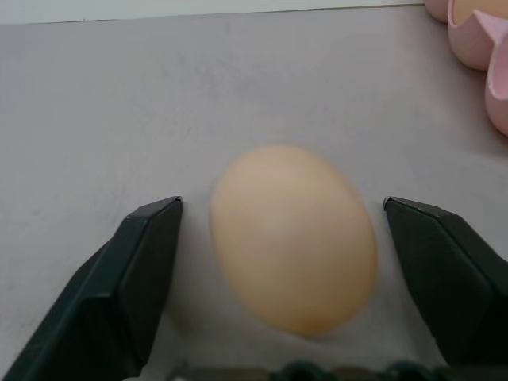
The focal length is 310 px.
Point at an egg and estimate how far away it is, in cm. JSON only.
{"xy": [294, 238], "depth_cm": 7.5}
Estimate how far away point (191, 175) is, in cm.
11.4
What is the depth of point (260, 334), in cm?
7.8
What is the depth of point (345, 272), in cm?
7.7
